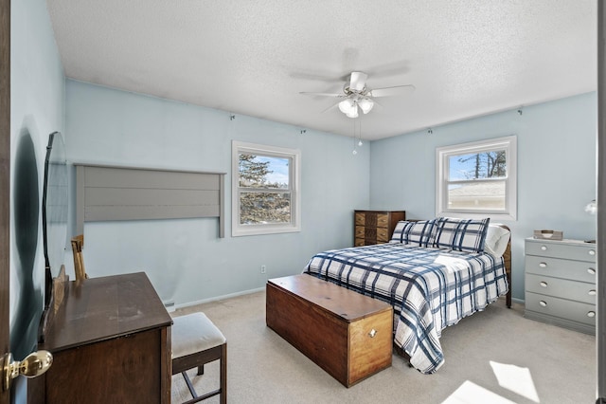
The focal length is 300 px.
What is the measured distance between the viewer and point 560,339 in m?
2.75

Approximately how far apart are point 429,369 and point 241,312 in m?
2.00

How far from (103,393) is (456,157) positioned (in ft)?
15.2

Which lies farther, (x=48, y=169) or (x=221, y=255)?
(x=221, y=255)

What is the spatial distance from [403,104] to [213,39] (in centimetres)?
231

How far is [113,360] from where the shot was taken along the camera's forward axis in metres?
1.12

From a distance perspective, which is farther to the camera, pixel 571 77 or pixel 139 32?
pixel 571 77

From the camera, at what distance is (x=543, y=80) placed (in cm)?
285

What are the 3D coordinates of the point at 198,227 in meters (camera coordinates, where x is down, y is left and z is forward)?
(0.31, 1.28, 3.68)

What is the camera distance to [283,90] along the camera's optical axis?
3154 mm

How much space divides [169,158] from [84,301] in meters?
2.27

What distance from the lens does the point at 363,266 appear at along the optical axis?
2881mm

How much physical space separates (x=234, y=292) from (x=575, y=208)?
4097 millimetres

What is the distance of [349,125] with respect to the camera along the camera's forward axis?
455 cm

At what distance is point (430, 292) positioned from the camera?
2.46 m

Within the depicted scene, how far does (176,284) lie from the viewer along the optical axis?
351cm

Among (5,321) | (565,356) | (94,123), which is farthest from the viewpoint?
(94,123)

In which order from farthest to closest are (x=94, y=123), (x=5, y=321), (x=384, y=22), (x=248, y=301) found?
(x=248, y=301) → (x=94, y=123) → (x=384, y=22) → (x=5, y=321)

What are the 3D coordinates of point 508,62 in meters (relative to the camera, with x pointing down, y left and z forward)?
(-1.15, -1.70, 2.48)

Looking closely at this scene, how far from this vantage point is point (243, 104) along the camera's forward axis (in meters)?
3.61

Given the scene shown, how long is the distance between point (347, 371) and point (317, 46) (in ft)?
7.67

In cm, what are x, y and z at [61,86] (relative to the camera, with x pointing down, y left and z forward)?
(-100, 211, 262)

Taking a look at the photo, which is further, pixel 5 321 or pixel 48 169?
pixel 48 169
